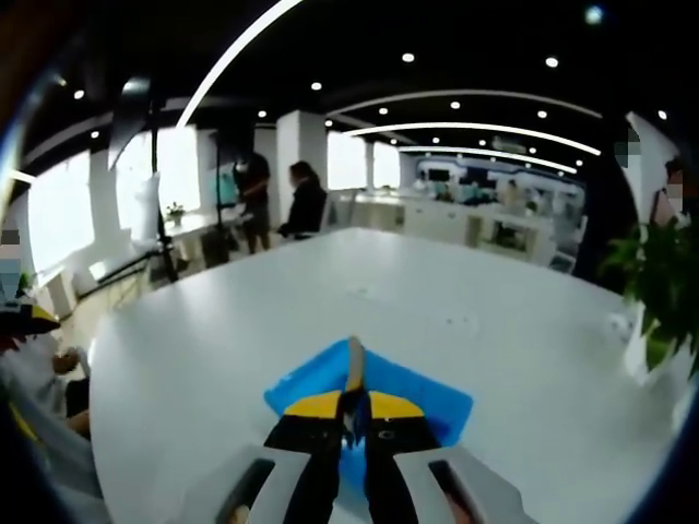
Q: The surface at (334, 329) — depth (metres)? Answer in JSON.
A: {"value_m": 0.388}
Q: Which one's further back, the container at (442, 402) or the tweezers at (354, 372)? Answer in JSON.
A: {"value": "container"}
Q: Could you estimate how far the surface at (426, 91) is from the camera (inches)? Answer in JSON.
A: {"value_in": 96.6}
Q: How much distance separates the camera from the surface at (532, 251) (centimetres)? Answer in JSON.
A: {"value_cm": 202.5}
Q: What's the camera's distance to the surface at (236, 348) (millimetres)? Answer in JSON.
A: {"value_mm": 329}
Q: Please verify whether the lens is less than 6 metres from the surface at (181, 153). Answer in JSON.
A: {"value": true}
